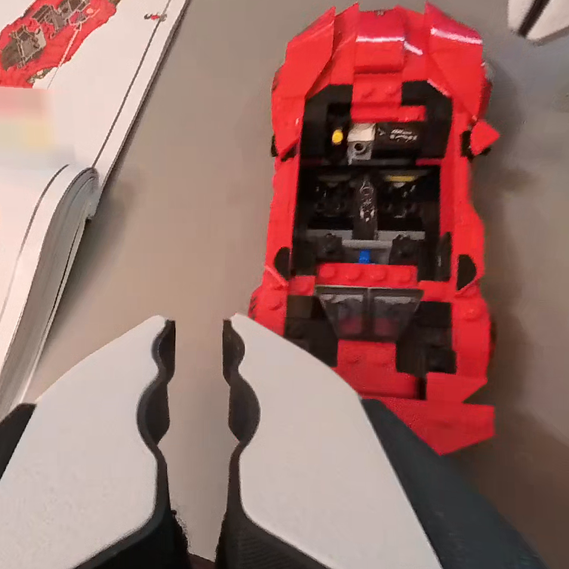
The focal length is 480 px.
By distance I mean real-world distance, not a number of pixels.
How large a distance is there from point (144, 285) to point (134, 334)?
0.08 m

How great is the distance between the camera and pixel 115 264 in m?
0.19

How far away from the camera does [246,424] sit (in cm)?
9.7

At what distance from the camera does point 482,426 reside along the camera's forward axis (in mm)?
140

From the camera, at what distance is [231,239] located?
7.57 inches

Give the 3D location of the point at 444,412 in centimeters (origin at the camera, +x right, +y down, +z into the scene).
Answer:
(4.3, 3.7, 14.1)

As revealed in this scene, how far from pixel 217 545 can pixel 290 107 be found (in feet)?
0.51

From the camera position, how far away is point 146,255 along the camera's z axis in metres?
0.19

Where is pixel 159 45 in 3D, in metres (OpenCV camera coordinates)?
(-0.059, -0.106, 0.228)

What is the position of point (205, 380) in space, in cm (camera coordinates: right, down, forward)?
(-3.0, 3.5, 17.0)

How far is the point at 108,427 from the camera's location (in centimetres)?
8.2

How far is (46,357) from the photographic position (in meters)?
0.17

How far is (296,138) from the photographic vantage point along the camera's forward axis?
17.9cm

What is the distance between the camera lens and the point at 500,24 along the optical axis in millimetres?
226
